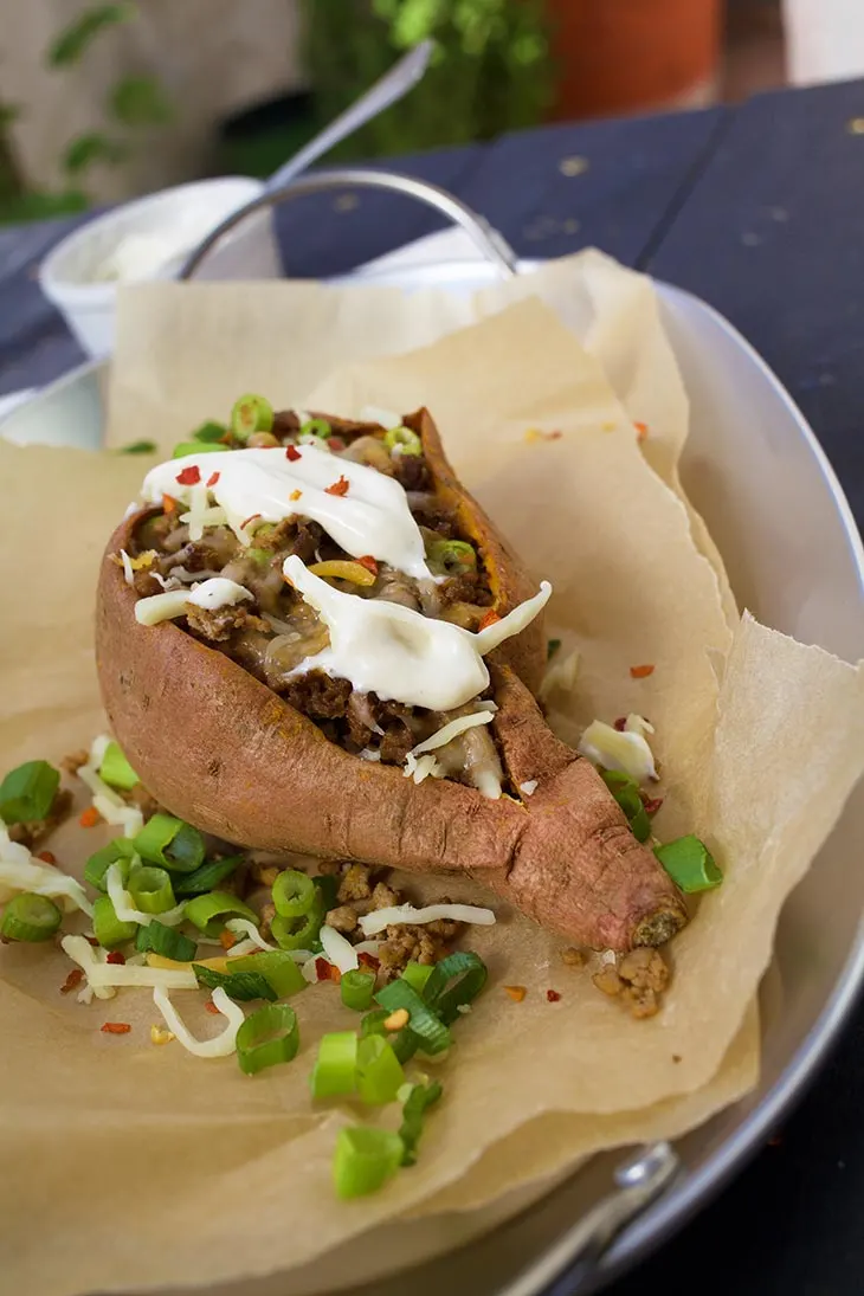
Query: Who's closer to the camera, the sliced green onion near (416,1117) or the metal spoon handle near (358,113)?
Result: the sliced green onion
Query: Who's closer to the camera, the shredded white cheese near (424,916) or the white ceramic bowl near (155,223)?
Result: the shredded white cheese
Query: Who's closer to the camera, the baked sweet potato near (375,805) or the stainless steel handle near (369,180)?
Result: the baked sweet potato
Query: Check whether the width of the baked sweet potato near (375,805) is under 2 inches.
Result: no
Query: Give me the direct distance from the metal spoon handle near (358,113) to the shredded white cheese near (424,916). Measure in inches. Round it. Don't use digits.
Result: fourteen inches
